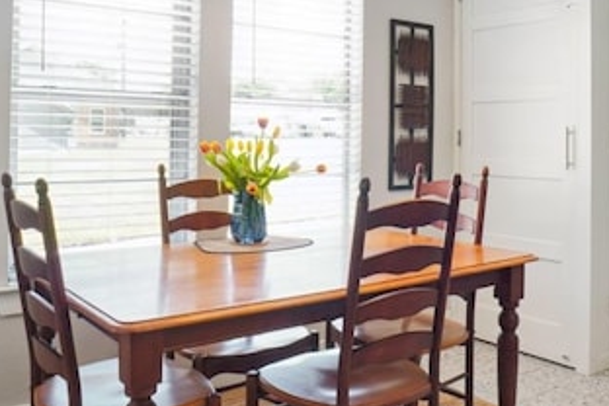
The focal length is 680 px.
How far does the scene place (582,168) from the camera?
3483 mm

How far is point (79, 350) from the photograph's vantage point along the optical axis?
294 centimetres

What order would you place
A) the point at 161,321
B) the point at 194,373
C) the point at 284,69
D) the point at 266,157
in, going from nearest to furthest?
1. the point at 161,321
2. the point at 194,373
3. the point at 266,157
4. the point at 284,69

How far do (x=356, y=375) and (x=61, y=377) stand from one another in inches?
33.1

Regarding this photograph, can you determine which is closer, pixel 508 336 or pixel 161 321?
pixel 161 321

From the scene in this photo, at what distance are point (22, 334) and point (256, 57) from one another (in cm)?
161

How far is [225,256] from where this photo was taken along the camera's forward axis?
2418mm

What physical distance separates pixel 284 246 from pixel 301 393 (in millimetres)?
695

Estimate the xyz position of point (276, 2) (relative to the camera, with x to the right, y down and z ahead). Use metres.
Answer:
(-0.14, -1.00, 3.38)

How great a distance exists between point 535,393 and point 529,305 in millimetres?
665

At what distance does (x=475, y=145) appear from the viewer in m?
4.08

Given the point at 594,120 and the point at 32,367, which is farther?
the point at 594,120

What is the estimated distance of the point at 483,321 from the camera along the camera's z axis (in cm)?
417

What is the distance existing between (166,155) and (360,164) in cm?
113

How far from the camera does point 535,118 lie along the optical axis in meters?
3.73

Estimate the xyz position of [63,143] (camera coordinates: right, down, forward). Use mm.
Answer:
(-985, -248, 2848)

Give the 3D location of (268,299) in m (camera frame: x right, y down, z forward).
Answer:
(-0.09, 0.25, 1.83)

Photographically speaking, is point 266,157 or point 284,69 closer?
point 266,157

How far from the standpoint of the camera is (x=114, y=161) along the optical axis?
2.96 meters

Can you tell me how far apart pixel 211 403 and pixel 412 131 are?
2.46 m

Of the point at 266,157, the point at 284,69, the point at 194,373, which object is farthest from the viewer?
the point at 284,69

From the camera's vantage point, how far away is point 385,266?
1.91m

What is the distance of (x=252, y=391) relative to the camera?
7.10 ft
